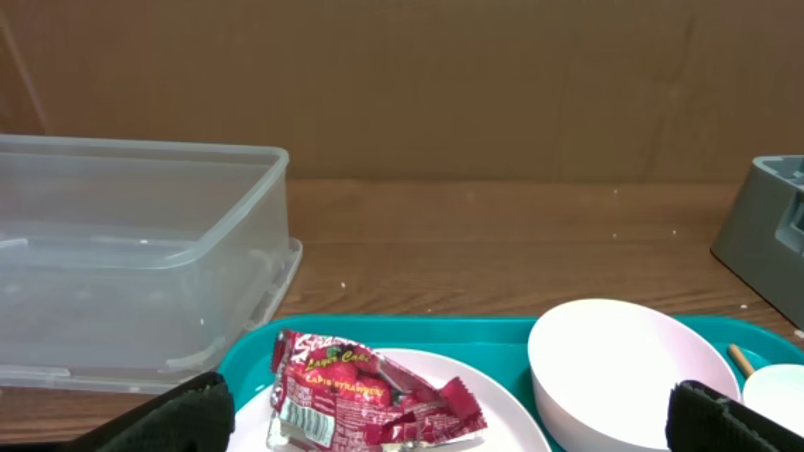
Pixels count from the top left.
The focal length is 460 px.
Input: The red snack wrapper at <355, 404> is the target. How far do I shift sideways and vertically to align in cm? Answer in a sentence.
Output: That's 5.6 cm to the left and 13.3 cm down.
Input: what depth is the red snack wrapper at <355, 404> at
Answer in cm. Answer in a sentence.
Output: The red snack wrapper at <355, 404> sits about 26.7 cm away.
Input: Along the line the hand is pointing, how far ahead of the fingertips does the white bowl at <614, 352> lie in cm? Tell me briefly.
Output: 18.1 cm ahead.
Input: I need the distance from the fingertips to the teal tray at <483, 341>. Answer in cm. Tell me briefly.
Output: 25.6 cm, roughly.
Input: I need to line up with the white bowl at <614, 352>. How far sideways in cm? Tell me briefly.
Output: 11.4 cm to the right.
